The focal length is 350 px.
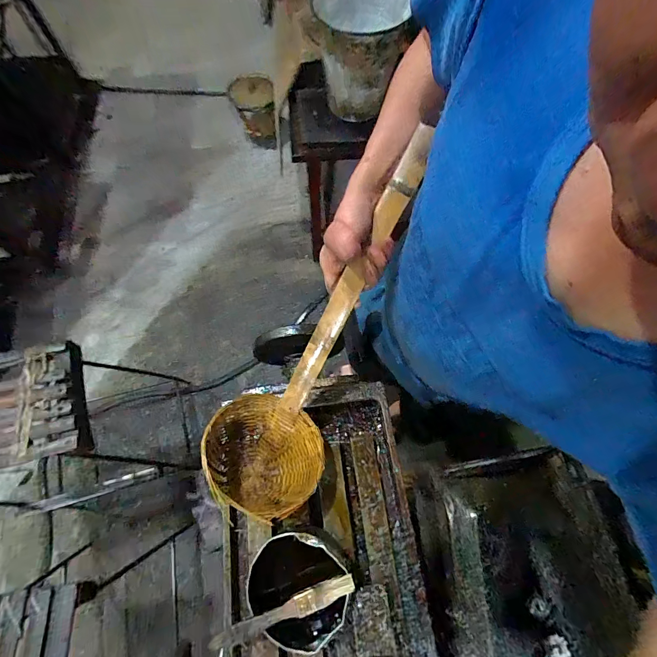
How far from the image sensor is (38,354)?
2.369 feet

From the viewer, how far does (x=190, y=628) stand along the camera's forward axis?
1.023m

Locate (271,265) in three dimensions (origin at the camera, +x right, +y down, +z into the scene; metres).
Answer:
(-0.260, -0.289, 1.589)

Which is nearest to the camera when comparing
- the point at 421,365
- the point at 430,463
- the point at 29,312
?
the point at 421,365

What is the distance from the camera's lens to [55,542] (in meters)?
1.173

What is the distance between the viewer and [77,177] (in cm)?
172.0

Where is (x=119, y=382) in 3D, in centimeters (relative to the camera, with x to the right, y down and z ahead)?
(-78.4, 20.3, 130.2)

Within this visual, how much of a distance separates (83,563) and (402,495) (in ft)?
4.340

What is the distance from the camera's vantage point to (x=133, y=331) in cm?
145.9

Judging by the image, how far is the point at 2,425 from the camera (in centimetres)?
67.8

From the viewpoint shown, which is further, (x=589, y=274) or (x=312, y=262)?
(x=312, y=262)

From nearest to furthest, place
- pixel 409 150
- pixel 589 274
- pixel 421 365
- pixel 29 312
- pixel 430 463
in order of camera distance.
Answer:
pixel 589 274 < pixel 409 150 < pixel 421 365 < pixel 430 463 < pixel 29 312

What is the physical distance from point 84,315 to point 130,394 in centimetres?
48.3

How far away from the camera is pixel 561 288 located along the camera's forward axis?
21.3cm

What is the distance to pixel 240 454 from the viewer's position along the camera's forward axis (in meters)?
0.456

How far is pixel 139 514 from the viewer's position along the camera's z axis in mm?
1227

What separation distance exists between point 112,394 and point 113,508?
39.7 centimetres

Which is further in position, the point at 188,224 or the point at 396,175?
the point at 188,224

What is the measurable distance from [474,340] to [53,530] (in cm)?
152.8

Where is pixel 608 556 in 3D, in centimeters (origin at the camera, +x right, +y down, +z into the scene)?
(33.7, 27.5, 41.7)

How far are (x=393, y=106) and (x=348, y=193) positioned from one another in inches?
4.29

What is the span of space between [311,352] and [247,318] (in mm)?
1139

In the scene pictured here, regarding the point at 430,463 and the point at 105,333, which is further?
the point at 105,333
